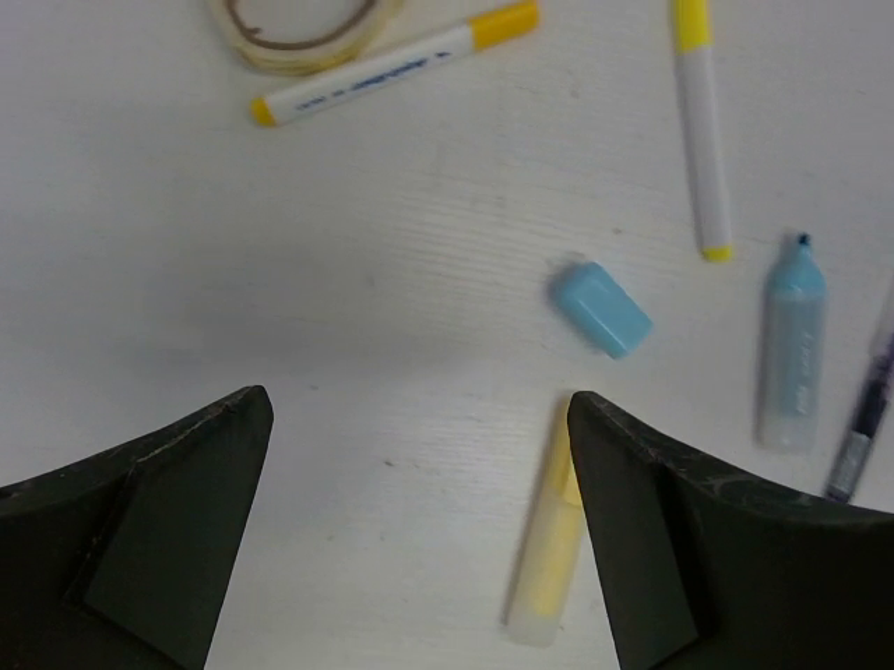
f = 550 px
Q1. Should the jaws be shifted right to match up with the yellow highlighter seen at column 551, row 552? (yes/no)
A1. Yes

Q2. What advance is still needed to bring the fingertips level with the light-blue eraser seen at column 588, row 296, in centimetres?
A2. 7.9 centimetres

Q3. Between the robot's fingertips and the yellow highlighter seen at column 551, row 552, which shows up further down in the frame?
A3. The yellow highlighter seen at column 551, row 552

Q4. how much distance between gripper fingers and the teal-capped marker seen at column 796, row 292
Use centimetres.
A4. 20.1 centimetres

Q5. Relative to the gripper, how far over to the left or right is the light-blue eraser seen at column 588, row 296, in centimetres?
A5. 6.9 centimetres to the right

